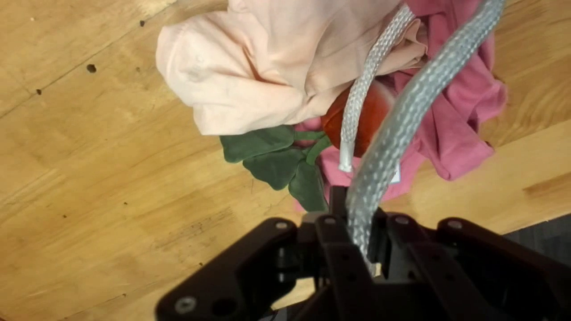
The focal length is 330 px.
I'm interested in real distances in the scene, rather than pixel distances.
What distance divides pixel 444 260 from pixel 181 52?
0.832 ft

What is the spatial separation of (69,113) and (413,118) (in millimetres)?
392

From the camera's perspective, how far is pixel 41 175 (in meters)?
0.423

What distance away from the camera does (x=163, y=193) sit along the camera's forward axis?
438 mm

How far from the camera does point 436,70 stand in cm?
12.9

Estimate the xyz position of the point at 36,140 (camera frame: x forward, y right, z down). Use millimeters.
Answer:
(397, -303, -27)

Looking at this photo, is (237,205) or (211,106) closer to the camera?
(211,106)

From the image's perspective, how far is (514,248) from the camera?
10.9cm

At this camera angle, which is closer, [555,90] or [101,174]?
[555,90]

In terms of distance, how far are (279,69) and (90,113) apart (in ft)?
0.798

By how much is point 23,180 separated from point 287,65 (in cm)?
39.2

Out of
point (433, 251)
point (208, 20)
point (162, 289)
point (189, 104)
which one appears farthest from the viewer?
point (162, 289)

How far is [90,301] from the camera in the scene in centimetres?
56.3

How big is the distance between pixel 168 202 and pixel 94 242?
0.480 feet

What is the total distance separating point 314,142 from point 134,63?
0.211 meters

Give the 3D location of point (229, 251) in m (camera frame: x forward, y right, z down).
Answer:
(0.107, -0.019, 0.029)

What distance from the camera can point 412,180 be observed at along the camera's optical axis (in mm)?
411

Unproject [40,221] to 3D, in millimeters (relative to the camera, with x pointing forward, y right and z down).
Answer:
(464, -349, 84)

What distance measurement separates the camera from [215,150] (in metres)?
0.401

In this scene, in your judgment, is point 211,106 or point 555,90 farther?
point 555,90

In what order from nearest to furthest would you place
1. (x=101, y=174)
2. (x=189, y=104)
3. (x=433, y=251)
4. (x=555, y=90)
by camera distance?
(x=433, y=251) < (x=189, y=104) < (x=555, y=90) < (x=101, y=174)

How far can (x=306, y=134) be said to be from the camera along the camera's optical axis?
1.189 ft

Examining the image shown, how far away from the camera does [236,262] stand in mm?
101
